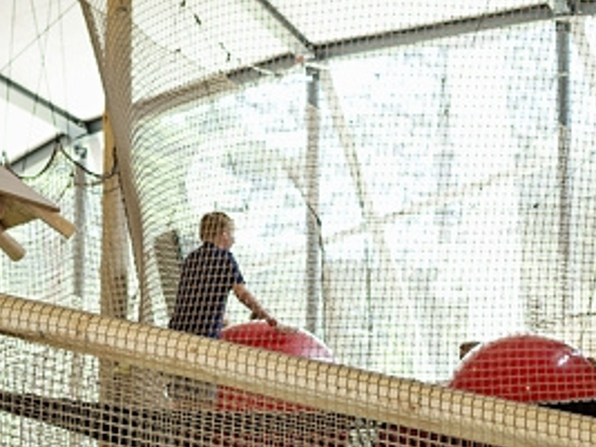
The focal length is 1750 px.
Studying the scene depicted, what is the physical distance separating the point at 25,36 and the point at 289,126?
17.1 ft

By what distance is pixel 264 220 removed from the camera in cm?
811

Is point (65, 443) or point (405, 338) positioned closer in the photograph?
point (65, 443)

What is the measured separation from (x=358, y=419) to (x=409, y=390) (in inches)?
14.8

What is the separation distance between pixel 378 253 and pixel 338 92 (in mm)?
787

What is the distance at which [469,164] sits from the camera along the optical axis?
281 inches

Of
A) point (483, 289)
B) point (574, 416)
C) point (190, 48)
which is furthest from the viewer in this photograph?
point (190, 48)

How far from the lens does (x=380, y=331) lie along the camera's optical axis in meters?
7.73

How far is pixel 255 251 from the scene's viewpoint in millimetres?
8215

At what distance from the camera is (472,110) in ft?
23.3

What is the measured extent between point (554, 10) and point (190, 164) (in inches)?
69.6

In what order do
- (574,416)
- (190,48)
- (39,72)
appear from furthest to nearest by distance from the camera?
(39,72), (190,48), (574,416)

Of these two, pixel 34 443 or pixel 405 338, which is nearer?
pixel 34 443

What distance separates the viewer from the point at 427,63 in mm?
7285

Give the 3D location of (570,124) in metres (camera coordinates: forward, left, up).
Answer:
(6.93, -1.06, 0.39)

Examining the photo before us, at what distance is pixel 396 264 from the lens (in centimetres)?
779

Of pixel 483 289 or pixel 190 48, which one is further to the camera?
pixel 190 48

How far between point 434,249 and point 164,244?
1172mm

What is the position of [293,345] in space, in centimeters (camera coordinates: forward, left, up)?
(667, 2, -46)

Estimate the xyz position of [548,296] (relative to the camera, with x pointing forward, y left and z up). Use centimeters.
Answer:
(726, -103, -30)

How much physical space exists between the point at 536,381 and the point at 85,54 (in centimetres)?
771

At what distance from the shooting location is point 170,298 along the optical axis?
723 centimetres

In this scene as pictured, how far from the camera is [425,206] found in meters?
7.50
